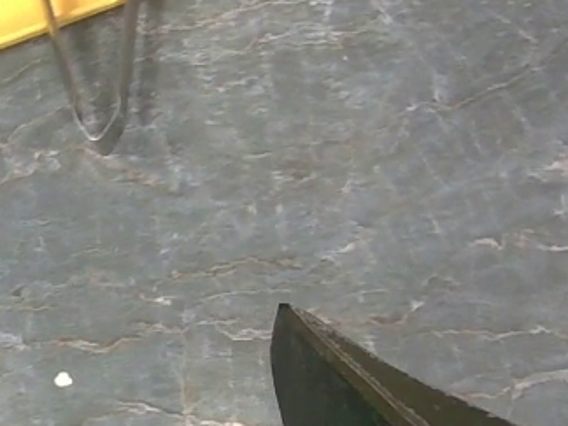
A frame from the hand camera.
### what depth is point (276, 288) at
[cm] No need to be exact.
34 cm from the camera.

### Could you estimate how far point (62, 69) is from the camera, in cm? No need to be exact.
34 cm or so.

### Camera distance of point (393, 149), in cm? No need to be exact.
Approximately 36 cm.

### Give me the depth of point (13, 139). [cm] No need to be exact.
It's roughly 33 cm from the lens.

### How far into the scene is point (9, 195), counting from the camera, in cm? No need to be exact.
Estimated at 32 cm.

### please estimate depth for point (556, 283)
[cm] No need to be exact.
Maybe 36 cm.

